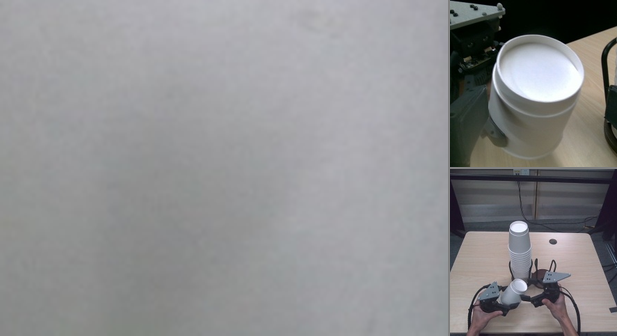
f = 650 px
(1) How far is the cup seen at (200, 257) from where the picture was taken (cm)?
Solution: Approx. 5.4 centimeters.
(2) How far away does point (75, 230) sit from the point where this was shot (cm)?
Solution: Approx. 5.4 centimeters.
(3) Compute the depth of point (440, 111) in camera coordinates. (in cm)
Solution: Approx. 6.3 centimeters.
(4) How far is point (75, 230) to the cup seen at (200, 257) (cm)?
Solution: Approx. 1.1 centimeters.
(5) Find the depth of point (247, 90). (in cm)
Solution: Approx. 5.5 centimeters.
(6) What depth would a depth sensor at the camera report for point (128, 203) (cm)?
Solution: Approx. 5.4 centimeters.
